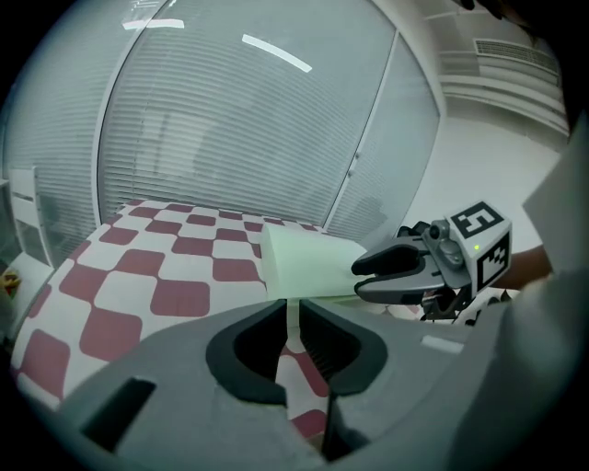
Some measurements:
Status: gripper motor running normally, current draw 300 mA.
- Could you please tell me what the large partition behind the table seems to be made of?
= It seems to be made of glass panels in metal frames, with blinds.
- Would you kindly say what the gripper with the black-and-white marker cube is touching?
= A pale, whitish-green object.
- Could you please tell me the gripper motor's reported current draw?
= The gripper motor's reported current draw is 300 mA.
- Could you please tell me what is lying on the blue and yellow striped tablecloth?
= The cloth is actually checkered reddish-pink and white.
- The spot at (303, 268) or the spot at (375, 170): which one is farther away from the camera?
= spot at (375, 170)
